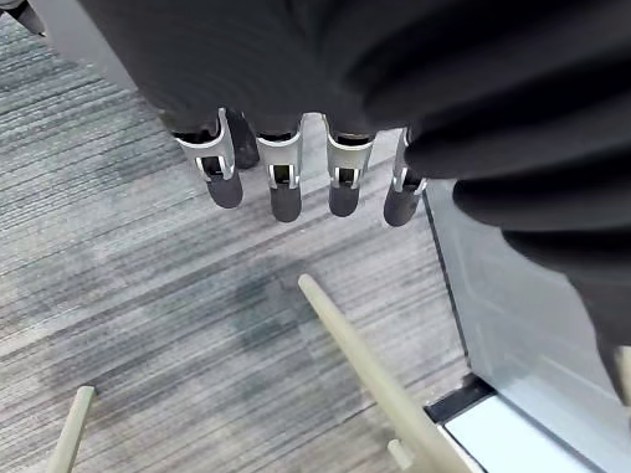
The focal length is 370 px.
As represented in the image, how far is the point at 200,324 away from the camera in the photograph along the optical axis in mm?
566

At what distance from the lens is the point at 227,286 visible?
56.1cm

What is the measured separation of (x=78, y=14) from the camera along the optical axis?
0.389 ft

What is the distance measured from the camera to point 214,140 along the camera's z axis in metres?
0.130

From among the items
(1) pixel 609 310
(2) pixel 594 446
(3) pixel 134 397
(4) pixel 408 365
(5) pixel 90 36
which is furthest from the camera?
(4) pixel 408 365

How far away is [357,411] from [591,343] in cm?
43.3

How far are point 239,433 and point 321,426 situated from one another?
5.58 inches

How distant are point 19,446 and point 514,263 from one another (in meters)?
0.717

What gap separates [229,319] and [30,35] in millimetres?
405

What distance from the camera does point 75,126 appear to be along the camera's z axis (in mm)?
475

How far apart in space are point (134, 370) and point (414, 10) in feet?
2.037

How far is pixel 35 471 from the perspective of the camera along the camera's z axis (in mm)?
573

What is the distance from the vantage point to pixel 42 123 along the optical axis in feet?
1.544

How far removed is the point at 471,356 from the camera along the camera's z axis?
2.229 feet

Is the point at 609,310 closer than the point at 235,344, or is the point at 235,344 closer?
the point at 609,310

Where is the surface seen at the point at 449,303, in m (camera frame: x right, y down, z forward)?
(0.246, 0.124, 0.665)

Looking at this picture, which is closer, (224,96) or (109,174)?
(224,96)

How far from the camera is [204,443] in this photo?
0.619m

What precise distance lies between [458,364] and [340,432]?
261 mm

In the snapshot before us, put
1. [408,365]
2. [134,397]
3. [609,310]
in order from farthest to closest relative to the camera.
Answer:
1. [408,365]
2. [134,397]
3. [609,310]

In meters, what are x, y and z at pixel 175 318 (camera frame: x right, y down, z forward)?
(-0.196, 0.118, 0.556)

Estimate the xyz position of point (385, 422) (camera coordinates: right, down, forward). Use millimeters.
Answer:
(135, 360, 701)

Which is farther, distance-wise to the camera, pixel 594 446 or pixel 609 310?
pixel 594 446
